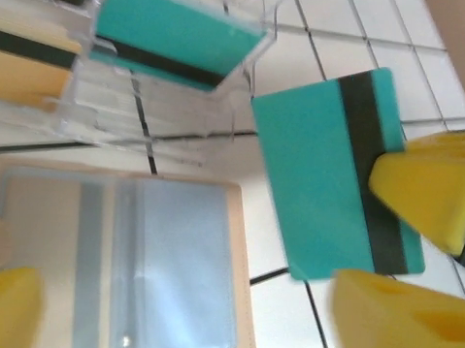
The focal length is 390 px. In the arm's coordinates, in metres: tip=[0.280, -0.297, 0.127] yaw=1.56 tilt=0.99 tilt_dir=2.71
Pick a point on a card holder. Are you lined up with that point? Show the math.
Card holder: pixel (138, 253)
Spot straight below the gripper: (60, 297)
Error right in the image ≈ 0.041 m
Error up in the image ≈ 0.024 m
Image right, in the arm's axes = (cos(yaw), sin(yaw)) = (cos(1.56), sin(1.56)) = (0.011, 1.000)
Image up, in the arm's axes = (-sin(yaw), cos(yaw)) = (-1.000, 0.011)
Move = error right × image right + error up × image up = 0.041 × (0.011, 1.000) + 0.024 × (-1.000, 0.011) = (-0.024, 0.041) m
New position = tip + move = (0.280, -0.297) + (-0.024, 0.041) = (0.256, -0.256) m
Distance to move = √((-0.024)² + 0.041²) = 0.048 m
Lined up (within 0.02 m)? 0.048 ≥ 0.02, so no
